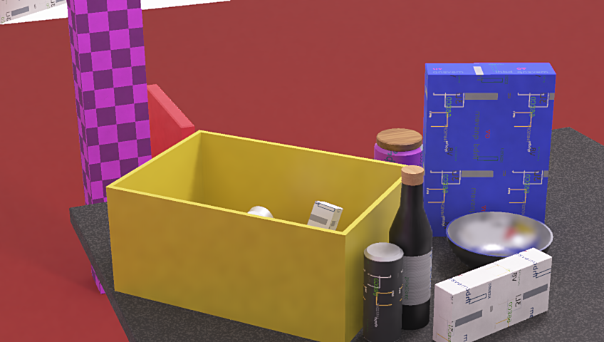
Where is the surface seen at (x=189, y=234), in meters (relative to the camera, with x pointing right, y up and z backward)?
(-0.158, -0.090, -1.576)

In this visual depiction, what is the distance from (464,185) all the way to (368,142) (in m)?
2.441

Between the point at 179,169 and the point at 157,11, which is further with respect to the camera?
the point at 157,11

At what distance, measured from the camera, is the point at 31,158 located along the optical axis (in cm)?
413.0

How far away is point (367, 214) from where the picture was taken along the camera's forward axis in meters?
1.518

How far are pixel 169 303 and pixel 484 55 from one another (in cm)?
386.7

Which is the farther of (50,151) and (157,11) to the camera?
(157,11)

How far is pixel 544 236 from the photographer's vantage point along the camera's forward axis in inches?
68.57

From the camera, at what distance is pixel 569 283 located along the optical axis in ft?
5.525

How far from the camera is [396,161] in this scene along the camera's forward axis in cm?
190.7

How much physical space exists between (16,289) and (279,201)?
1.622m

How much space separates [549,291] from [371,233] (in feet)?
1.022

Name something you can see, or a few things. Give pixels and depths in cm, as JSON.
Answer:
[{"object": "bottle", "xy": [414, 248], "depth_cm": 151.5}, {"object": "box", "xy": [491, 297], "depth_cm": 152.7}]

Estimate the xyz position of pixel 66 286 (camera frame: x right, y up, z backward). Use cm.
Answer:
(-67.6, -33.2, -320.4)

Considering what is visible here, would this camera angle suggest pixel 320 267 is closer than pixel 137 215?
Yes

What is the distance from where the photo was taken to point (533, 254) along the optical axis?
1.583 m

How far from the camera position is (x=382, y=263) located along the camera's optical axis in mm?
1476

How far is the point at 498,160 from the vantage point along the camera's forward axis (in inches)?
70.27
